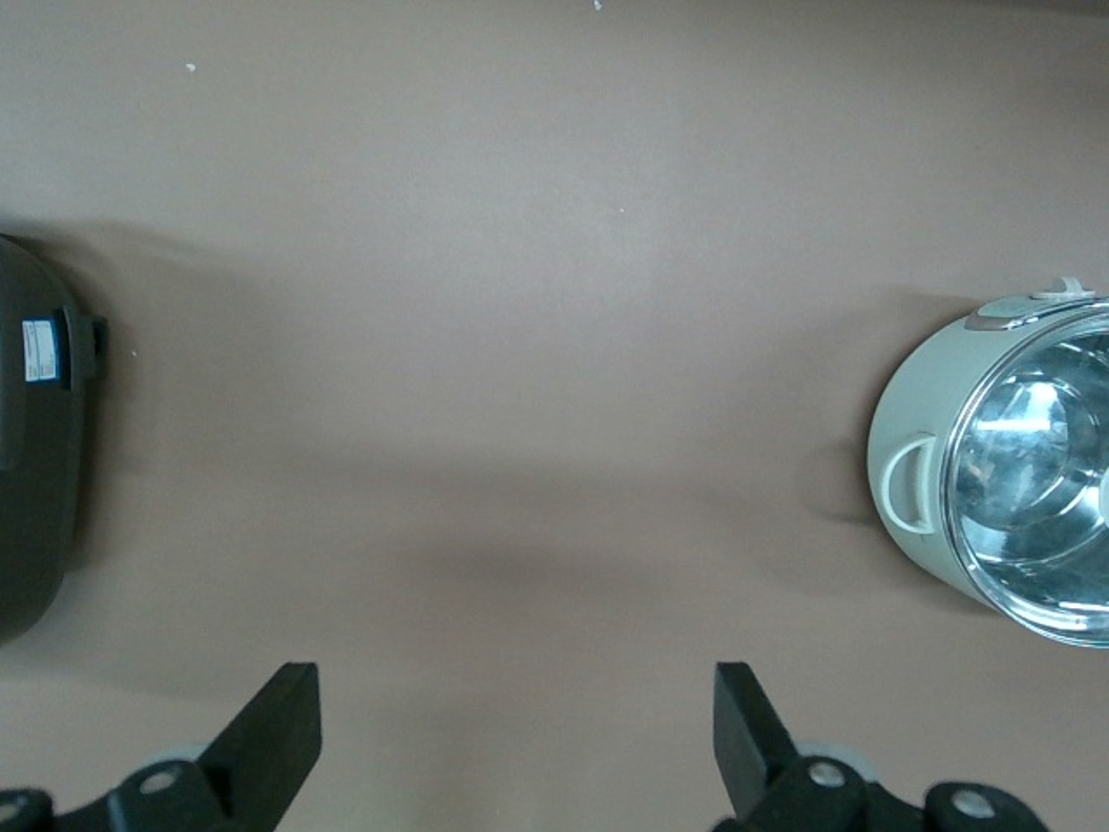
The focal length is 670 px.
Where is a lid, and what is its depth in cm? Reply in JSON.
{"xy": [1026, 463], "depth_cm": 53.6}
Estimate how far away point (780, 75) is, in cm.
54.3
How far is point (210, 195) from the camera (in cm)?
55.8
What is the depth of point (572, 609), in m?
0.62
